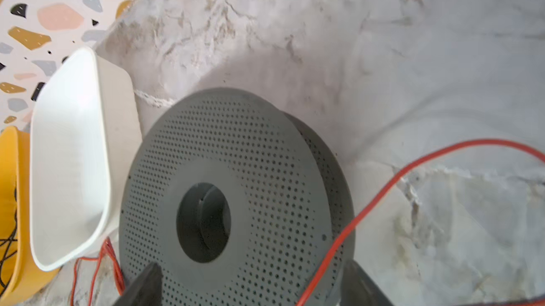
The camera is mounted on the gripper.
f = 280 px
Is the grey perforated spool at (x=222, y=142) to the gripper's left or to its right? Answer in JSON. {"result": "left"}
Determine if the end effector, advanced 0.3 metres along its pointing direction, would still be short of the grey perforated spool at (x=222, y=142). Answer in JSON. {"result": false}
